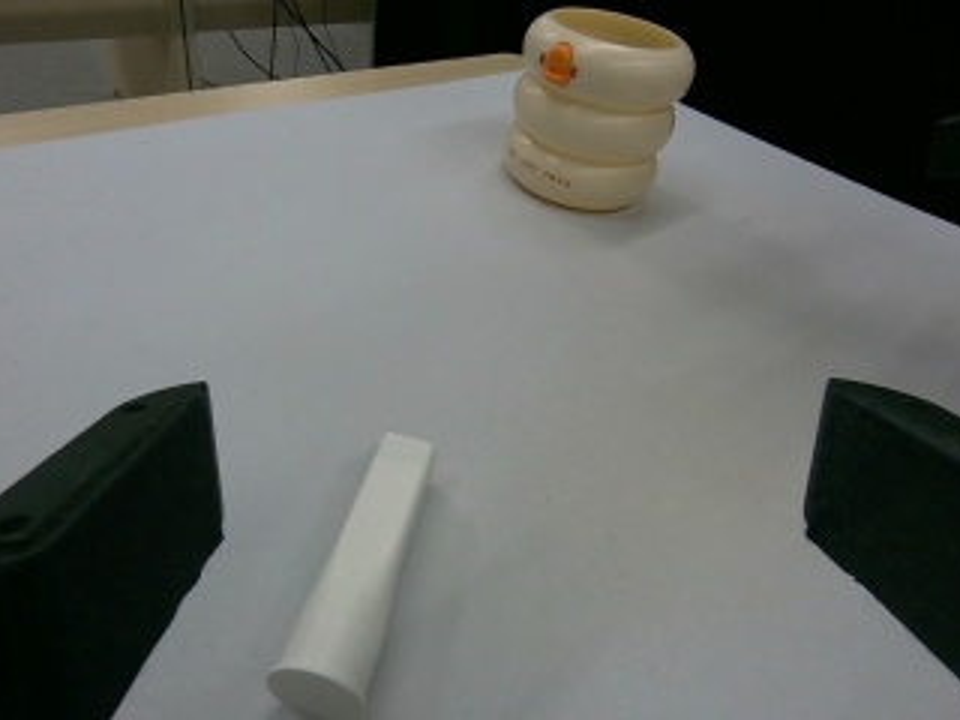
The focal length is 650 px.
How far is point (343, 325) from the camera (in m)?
0.306
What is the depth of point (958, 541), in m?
0.066
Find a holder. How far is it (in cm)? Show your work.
Pixel: (604, 112)
Edges: (514, 90), (674, 130)
Size in pixels = √((674 - 514)² + (130 - 90)²) = 165 px
True size ≈ 10.0 cm
Distance from the camera = focal length × true size / size in pixels = 650 × 10.0 / 165 = 39.4 cm
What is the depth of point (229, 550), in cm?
21.3
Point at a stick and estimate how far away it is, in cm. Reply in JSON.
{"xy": [358, 574], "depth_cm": 19.1}
